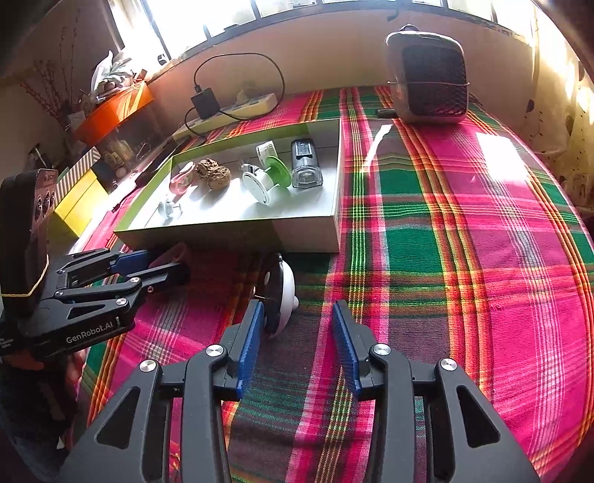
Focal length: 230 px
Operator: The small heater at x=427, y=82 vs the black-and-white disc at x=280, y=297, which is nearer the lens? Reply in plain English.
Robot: The black-and-white disc is nearer.
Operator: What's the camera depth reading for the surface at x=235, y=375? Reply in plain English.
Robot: 2.7 inches.
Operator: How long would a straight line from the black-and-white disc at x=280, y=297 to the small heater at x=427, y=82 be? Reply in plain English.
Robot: I'd say 11.5 inches.
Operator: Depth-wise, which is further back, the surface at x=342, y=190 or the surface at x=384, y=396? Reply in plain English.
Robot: The surface at x=342, y=190, it's more distant.
